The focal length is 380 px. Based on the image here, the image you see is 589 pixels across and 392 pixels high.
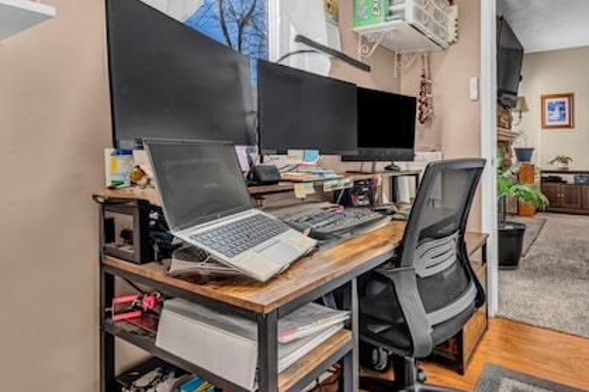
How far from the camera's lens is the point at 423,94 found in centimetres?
230

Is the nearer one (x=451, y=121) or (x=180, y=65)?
(x=180, y=65)

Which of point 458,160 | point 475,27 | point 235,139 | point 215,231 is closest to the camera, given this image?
point 215,231

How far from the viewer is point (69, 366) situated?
3.78 ft

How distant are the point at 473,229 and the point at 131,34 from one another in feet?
6.73

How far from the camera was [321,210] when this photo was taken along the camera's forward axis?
140cm

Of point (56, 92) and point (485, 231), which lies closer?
point (56, 92)

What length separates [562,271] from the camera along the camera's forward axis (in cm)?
276

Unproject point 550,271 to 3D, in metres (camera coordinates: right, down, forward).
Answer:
(2.03, 0.61, 2.78)

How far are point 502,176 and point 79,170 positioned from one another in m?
3.05

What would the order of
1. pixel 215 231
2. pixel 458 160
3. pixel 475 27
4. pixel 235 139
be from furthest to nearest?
1. pixel 475 27
2. pixel 235 139
3. pixel 458 160
4. pixel 215 231

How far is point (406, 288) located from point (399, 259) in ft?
0.28

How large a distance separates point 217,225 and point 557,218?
5.66 metres

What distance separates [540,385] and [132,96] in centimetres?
181

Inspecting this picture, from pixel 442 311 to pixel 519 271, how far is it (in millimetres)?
2140

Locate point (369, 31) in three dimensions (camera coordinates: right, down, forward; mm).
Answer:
(415, -906, 1988)

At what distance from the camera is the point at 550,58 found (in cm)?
537

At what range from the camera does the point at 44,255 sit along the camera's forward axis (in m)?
1.08

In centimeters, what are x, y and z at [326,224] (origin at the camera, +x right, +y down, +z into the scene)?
(11, 8, 120)

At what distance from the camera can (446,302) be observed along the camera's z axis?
1.18 m

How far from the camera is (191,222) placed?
34.7 inches

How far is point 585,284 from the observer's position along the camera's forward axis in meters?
2.47

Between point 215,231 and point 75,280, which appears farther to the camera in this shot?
point 75,280
